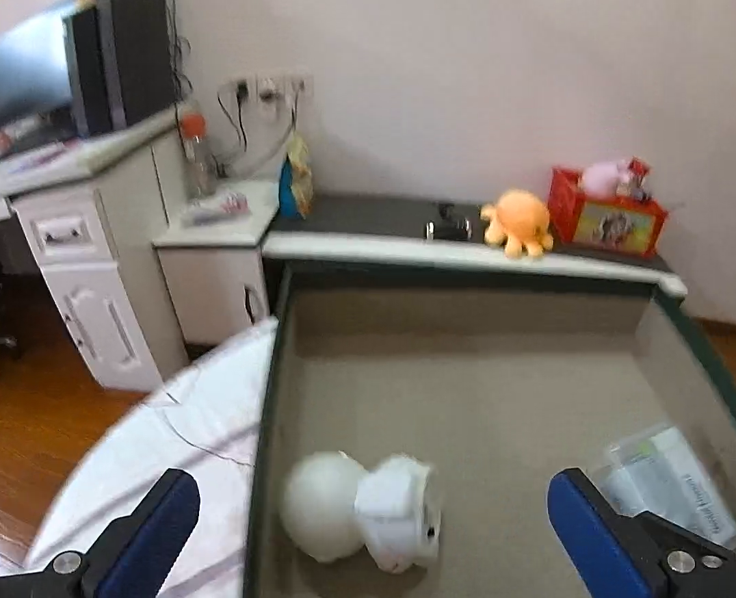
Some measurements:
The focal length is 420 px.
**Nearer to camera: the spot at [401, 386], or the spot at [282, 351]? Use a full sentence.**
When the spot at [401, 386] and the spot at [282, 351] are compared by distance to the camera, the closer is the spot at [282, 351].

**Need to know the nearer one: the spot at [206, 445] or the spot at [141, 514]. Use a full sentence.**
From the camera's viewpoint, the closer of the spot at [206, 445] and the spot at [141, 514] is the spot at [141, 514].

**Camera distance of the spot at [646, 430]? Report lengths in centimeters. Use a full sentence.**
Seen from the camera, the spot at [646, 430] lies at a depth of 22.5 centimeters.

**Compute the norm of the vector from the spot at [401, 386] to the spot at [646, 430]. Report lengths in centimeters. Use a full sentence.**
The straight-line distance between the spot at [401, 386] and the spot at [646, 430] is 17.0 centimeters.

